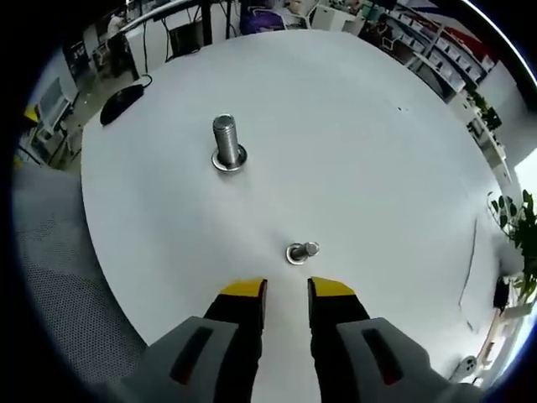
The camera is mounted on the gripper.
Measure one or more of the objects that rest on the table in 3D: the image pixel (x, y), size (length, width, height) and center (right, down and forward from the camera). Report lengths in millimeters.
1. silver metal bolt: [229, 155]; [37, 23, 67]; [-41, -49, 162] mm

